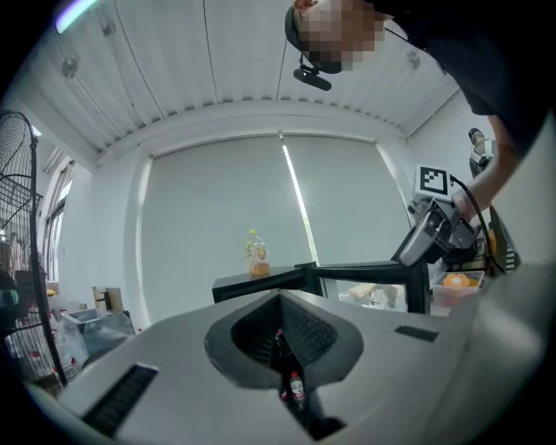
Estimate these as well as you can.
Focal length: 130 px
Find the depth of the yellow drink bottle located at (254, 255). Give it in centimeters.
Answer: about 54.4 cm
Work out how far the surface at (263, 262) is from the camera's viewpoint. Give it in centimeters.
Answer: about 54.3 cm
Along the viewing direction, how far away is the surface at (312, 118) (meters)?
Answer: about 1.454 m
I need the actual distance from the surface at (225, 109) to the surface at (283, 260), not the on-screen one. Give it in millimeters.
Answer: about 1829 mm
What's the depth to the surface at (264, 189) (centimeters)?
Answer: about 131.2 cm
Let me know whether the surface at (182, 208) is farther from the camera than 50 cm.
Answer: yes
